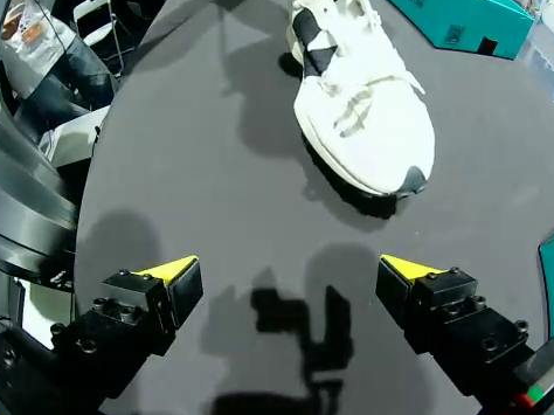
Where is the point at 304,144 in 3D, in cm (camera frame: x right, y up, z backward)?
(3.2, 7.2, -27.6)

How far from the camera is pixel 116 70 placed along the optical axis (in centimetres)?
156.4

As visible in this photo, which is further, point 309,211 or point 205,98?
point 205,98

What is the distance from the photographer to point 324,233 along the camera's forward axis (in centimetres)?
23.9

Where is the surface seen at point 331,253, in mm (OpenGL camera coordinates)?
(52, -45, -232)

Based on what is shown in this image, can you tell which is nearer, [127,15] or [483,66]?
[483,66]

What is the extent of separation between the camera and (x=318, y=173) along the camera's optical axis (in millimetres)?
262

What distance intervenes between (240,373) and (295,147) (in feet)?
0.81

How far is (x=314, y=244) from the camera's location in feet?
0.77

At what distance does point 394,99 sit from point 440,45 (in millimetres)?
335

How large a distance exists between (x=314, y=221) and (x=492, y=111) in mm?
357

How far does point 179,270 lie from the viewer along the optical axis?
3.73 inches

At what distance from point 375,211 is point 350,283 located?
7.8 cm

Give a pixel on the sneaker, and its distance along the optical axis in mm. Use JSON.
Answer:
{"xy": [366, 113], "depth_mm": 182}

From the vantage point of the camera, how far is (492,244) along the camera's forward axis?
20.7cm

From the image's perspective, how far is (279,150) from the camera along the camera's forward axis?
0.907 ft

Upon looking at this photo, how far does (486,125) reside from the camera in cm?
26.2
